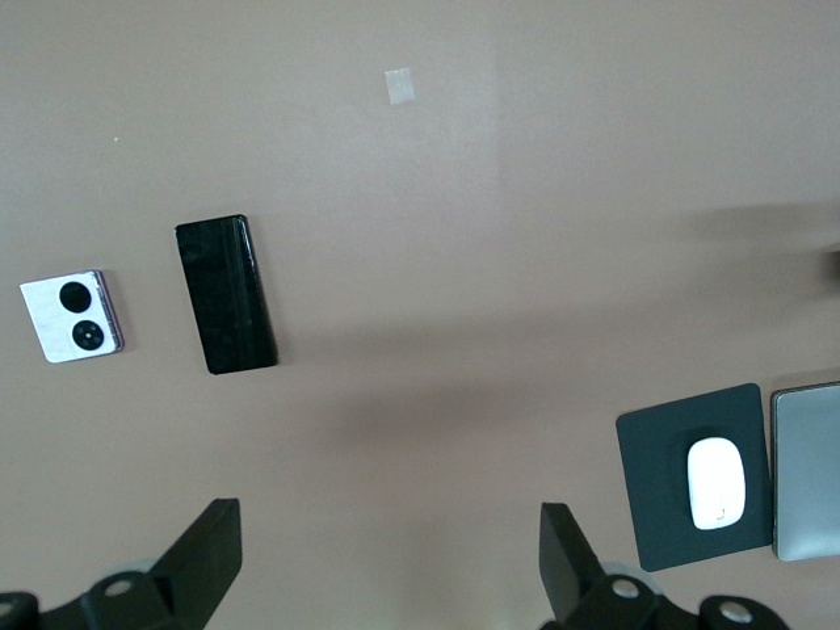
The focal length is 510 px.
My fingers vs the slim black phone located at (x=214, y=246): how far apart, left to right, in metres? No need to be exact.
Best guess: 0.20m left.
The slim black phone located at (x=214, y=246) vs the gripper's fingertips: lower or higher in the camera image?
In the camera image, the slim black phone located at (x=214, y=246) appears higher than the gripper's fingertips.
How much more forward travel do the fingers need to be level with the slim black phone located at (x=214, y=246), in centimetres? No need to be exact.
35cm.
